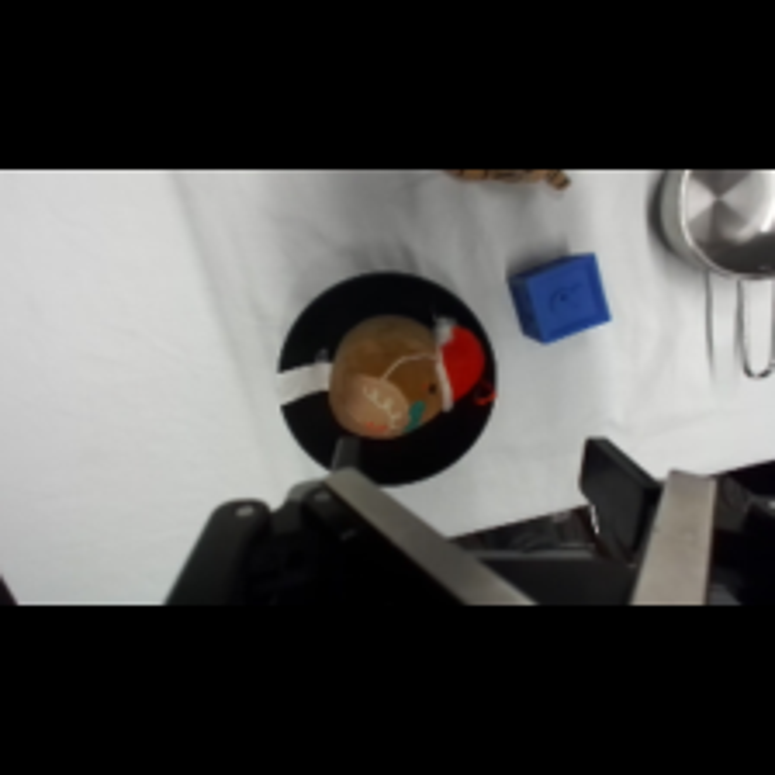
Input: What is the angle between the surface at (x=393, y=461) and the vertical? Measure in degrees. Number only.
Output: 29
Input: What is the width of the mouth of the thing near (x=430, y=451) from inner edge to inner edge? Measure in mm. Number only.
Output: 163
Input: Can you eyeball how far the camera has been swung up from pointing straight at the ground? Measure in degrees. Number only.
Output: 15
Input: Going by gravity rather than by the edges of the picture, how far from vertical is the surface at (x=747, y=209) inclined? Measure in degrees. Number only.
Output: 87
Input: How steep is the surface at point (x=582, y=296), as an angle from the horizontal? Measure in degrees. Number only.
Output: 2
